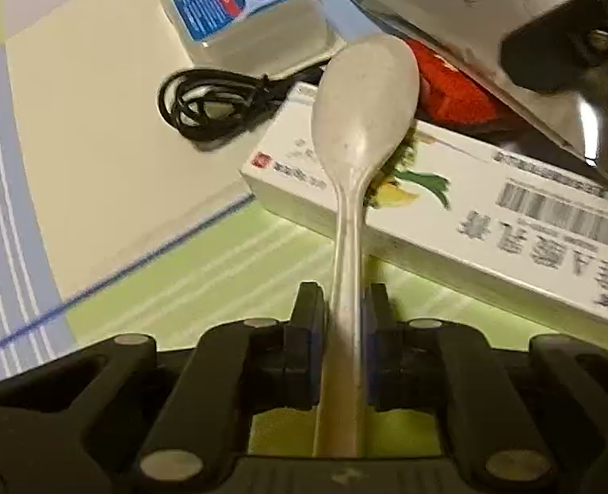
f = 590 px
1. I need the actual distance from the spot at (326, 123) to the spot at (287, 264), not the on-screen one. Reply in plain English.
About 5 cm.
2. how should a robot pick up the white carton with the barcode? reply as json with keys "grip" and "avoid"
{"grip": "gently across its narrow sides", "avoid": "squeezing hard enough to crush the cardboard"}
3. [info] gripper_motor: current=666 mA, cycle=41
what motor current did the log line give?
666 mA
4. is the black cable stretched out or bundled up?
it's bundled up in a coil.
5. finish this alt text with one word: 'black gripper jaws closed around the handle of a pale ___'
spoon
